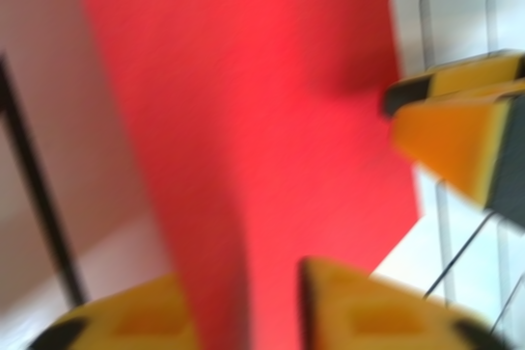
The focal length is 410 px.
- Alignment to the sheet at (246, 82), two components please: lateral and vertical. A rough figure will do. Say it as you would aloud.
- one centimetre to the left; three centimetres up
